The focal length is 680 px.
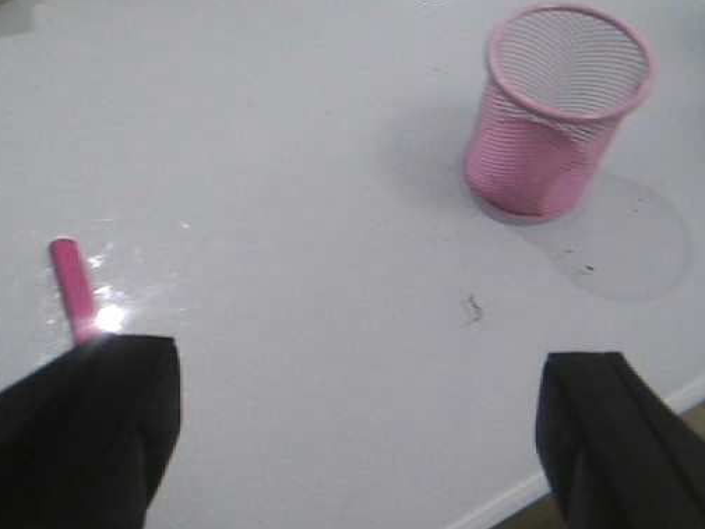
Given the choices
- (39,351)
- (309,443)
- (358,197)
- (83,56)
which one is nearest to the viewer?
(309,443)

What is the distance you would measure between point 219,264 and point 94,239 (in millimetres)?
78

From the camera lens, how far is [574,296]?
397mm

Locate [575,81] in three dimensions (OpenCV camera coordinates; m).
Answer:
(0.133, -0.109, 0.402)

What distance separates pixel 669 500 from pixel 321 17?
49.0 centimetres

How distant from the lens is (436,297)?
1.300ft

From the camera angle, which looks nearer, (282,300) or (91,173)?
(282,300)

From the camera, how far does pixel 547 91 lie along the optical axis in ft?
1.337

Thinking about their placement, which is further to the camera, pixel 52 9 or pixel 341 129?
pixel 52 9

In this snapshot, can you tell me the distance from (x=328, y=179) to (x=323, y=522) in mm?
205

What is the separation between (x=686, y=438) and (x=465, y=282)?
0.317 metres

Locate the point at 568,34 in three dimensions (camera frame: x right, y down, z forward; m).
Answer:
(0.124, -0.132, 0.384)

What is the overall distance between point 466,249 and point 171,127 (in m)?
0.213

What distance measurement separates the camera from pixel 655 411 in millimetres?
92

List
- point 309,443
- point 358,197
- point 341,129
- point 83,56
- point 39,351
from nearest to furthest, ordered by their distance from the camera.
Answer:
point 309,443
point 39,351
point 358,197
point 341,129
point 83,56

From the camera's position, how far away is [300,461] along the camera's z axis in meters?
0.351

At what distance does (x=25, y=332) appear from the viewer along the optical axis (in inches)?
15.13

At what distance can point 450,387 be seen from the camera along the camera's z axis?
37.0 cm

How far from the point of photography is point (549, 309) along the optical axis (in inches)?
15.48

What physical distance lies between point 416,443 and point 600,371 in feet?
0.872

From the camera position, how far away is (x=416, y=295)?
397 millimetres

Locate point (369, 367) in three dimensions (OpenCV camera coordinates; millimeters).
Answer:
(9, 56, 375)
